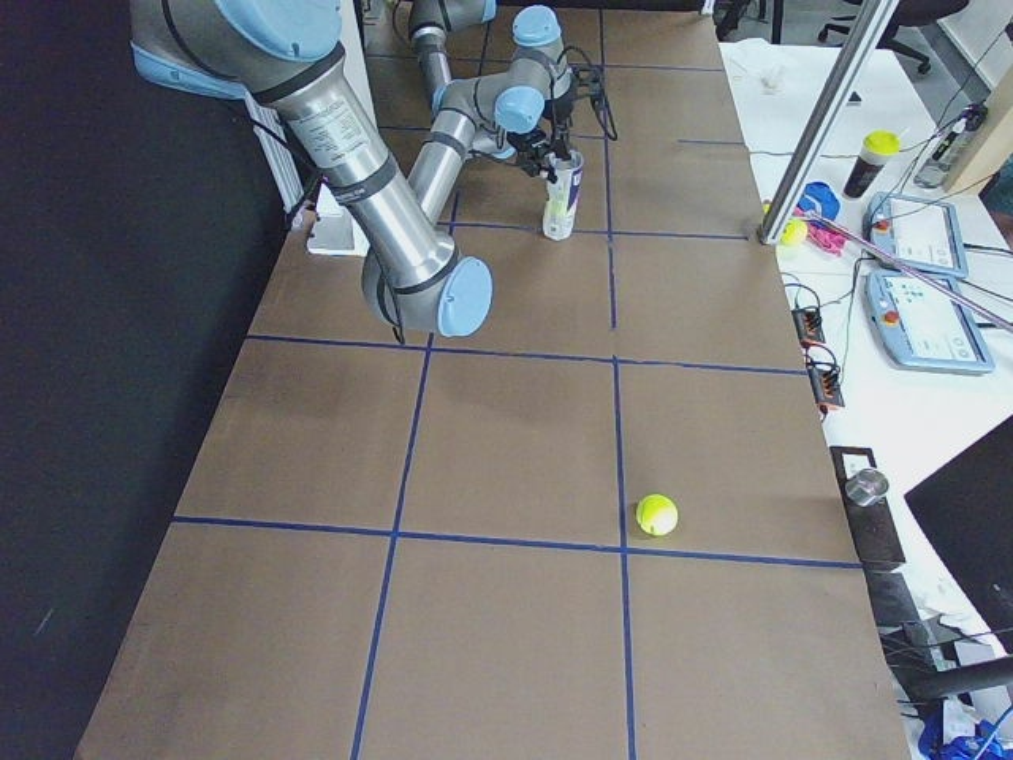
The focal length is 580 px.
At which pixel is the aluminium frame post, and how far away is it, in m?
(868, 30), 1.026 m
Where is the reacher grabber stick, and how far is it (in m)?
(1007, 323), 1.386 m
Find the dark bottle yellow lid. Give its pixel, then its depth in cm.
(879, 144), 156.1 cm
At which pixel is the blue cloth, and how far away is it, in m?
(815, 197), 1.674 m
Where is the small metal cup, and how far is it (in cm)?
(866, 486), 108.1 cm
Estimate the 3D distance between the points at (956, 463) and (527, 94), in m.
0.89
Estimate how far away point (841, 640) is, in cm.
92.1
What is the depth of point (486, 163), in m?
1.62
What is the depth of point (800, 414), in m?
1.16
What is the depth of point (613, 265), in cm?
139.8
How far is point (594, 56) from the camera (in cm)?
196.3
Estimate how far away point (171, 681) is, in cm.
89.1
